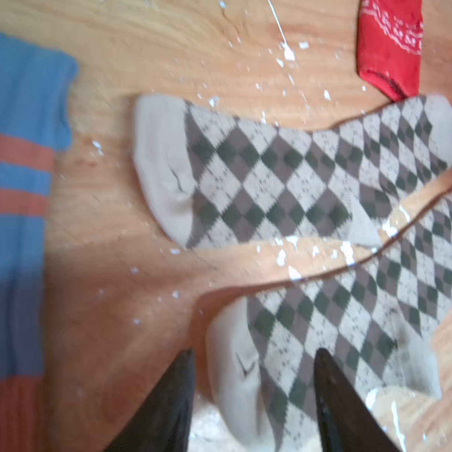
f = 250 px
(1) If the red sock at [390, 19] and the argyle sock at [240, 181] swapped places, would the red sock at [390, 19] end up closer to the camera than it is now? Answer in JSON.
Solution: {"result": "yes"}
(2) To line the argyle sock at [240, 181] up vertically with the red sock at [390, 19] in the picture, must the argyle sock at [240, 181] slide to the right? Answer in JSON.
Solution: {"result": "yes"}
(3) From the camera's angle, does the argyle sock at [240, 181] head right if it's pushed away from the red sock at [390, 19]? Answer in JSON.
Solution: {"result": "no"}
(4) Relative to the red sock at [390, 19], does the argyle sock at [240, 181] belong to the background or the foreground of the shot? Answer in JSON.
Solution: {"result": "the foreground"}
